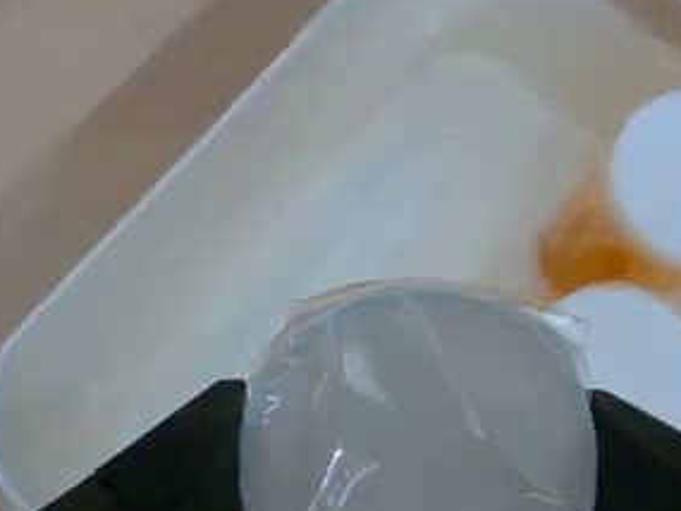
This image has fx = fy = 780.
The distance from the camera to the capped bottle at (416, 454) comes out to 9 cm.
The distance from the camera to the surface at (218, 469) comes out to 8 cm.
The distance from the camera to the surface at (271, 185) comes out to 23 cm.
The distance from the camera to the surface at (524, 87) comes out to 26 cm.
